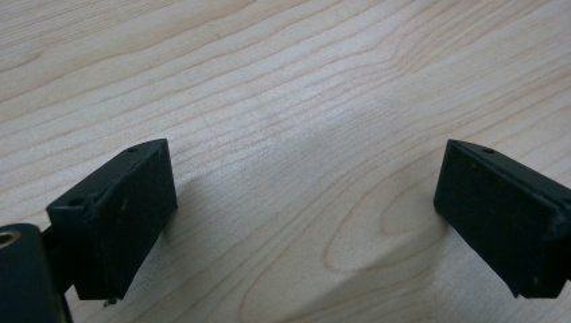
Q: What depth would a depth sensor at the camera report for pixel 195,89?
A: 11.7 cm
Q: Between pixel 201,106 and pixel 274,211, how far is it?
A: 5.0 cm
Q: Camera-to-pixel 32,54 range?
A: 12.2 cm
Q: Pixel 171,80 from pixel 333,43, distance?
A: 7.0 cm
Q: distance from camera to pixel 171,80?
A: 11.8 cm
Q: Nearer to camera: pixel 274,211, or pixel 333,43?
A: pixel 274,211
Q: If I'm looking through this camera, how far away is pixel 167,125?
A: 11.0 cm
